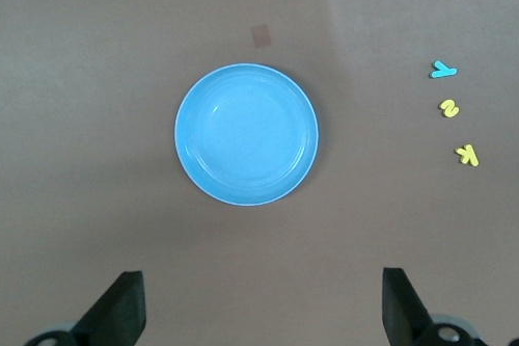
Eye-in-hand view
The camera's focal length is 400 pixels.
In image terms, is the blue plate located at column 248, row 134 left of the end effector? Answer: Yes
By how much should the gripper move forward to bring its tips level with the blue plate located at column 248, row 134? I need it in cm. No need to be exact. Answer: Approx. 41 centimeters
